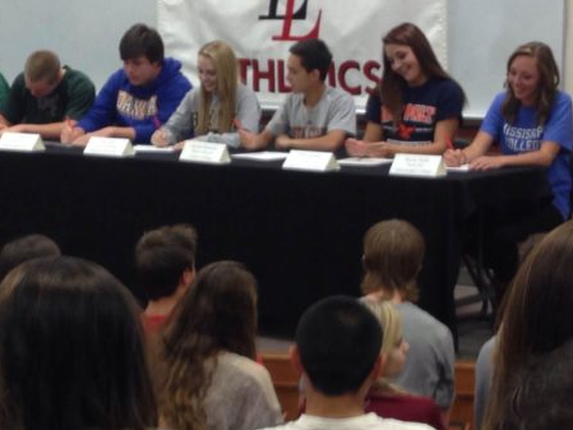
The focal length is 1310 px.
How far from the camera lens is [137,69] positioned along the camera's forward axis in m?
5.98

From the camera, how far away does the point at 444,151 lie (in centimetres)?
543

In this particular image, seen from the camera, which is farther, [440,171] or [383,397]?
[440,171]

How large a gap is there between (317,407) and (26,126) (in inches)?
162

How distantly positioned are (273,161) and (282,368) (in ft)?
3.79

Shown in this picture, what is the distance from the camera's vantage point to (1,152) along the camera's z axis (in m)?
5.61

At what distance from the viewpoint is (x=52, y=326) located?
1.50 meters

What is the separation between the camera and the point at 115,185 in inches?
211

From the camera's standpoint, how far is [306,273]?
5.07 m

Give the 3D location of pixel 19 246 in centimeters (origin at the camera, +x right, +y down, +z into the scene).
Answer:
(-68, 8, 329)

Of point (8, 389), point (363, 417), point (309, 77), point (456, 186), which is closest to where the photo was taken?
point (8, 389)

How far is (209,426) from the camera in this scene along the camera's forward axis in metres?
2.80

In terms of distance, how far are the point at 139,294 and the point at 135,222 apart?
0.32 metres

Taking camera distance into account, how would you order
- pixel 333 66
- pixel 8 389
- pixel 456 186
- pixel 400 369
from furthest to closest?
pixel 333 66
pixel 456 186
pixel 400 369
pixel 8 389

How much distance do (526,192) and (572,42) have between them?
1.41m

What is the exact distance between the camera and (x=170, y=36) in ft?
23.7

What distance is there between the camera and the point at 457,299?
590 cm

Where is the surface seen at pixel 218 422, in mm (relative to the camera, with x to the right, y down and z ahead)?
(-145, 445, 2794)

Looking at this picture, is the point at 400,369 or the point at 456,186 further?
the point at 456,186

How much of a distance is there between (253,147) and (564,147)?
129cm

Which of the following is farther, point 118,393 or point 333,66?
point 333,66

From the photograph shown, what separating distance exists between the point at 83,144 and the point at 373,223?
152cm

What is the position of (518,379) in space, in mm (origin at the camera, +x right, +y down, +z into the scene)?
(176, 125, 1009)
